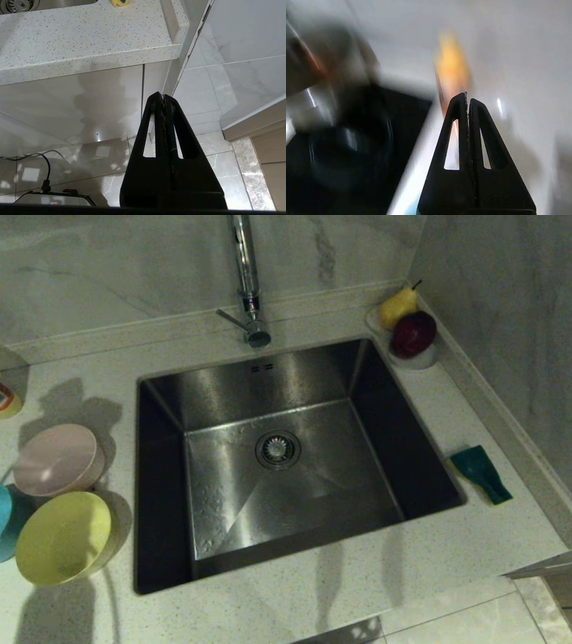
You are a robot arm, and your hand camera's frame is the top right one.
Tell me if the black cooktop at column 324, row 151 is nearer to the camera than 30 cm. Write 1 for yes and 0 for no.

0

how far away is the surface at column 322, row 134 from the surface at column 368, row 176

That's roughly 15.8 cm.

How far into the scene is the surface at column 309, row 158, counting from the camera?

About 50.2 cm.

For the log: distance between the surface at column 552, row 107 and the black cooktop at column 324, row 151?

It's about 52.2 cm.

